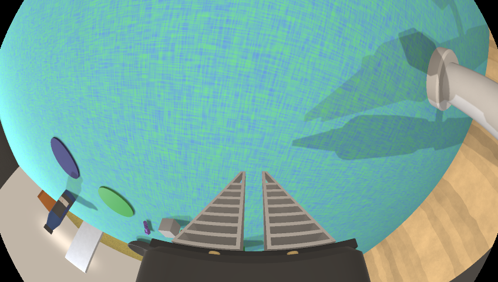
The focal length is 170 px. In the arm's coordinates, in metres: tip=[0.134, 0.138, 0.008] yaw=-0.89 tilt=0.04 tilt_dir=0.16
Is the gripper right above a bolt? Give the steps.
Bolt: at (147, 230)
Spot straight below the gripper: (252, 146)
Gap right in the picture ≈ -0.218 m
Gap up in the picture ≈ -0.201 m
Picture right, in the arm's axes = (cos(yaw), sin(yaw)) = (cos(-0.89), sin(-0.89)) = (0.629, -0.777)
Picture up, in the arm's axes = (-sin(yaw), cos(yaw)) = (0.777, 0.629)
Move = gap right × picture right + gap up × picture up = -0.218 × (0.629, -0.777) + (-0.201) × (0.777, 0.629) = (-0.293, 0.043) m
Goal = tip + move = (0.134, 0.138) + (-0.293, 0.043) = (-0.159, 0.181) m
Length of the move = √((-0.293)² + 0.043²) = 0.296 m
Lined up (within 0.02 m)? 0.296 ≥ 0.02, so no
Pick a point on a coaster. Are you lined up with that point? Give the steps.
Coaster: at (115, 201)
Spot straight below the gripper: (252, 146)
Gap right in the picture ≈ -0.257 m
Gap up in the picture ≈ -0.122 m
Picture right, in the arm's axes = (cos(yaw), sin(yaw)) = (cos(-0.89), sin(-0.89)) = (0.629, -0.777)
Picture up, in the arm's axes = (-sin(yaw), cos(yaw)) = (0.777, 0.629)
Move = gap right × picture right + gap up × picture up = -0.257 × (0.629, -0.777) + (-0.122) × (0.777, 0.629) = (-0.256, 0.123) m
Goal = tip + move = (0.134, 0.138) + (-0.256, 0.123) = (-0.122, 0.261) m
Length of the move = √((-0.256)² + 0.123²) = 0.284 m
Lined up (within 0.02 m)? 0.284 ≥ 0.02, so no
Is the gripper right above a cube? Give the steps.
Cube: at (169, 227)
Spot straight below the gripper: (252, 146)
Gap right in the picture ≈ -0.138 m
Gap up in the picture ≈ -0.148 m
Picture right, in the arm's axes = (cos(yaw), sin(yaw)) = (cos(-0.89), sin(-0.89)) = (0.629, -0.777)
Picture up, in the arm's axes = (-sin(yaw), cos(yaw)) = (0.777, 0.629)
Move = gap right × picture right + gap up × picture up = -0.138 × (0.629, -0.777) + (-0.148) × (0.777, 0.629) = (-0.202, 0.014) m
Goal = tip + move = (0.134, 0.138) + (-0.202, 0.014) = (-0.068, 0.152) m
Length of the move = √((-0.202)² + 0.014²) = 0.202 m
Lined up (within 0.02 m)? 0.202 ≥ 0.02, so no
